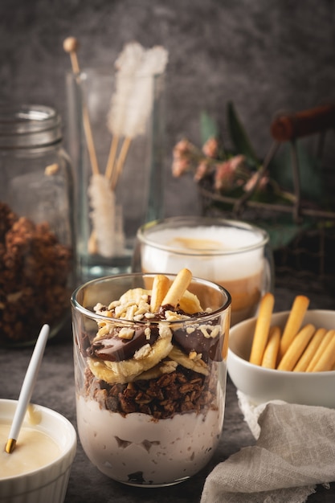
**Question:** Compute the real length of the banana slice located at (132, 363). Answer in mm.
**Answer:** 39 millimetres

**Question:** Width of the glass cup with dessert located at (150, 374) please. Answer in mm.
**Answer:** 74 millimetres

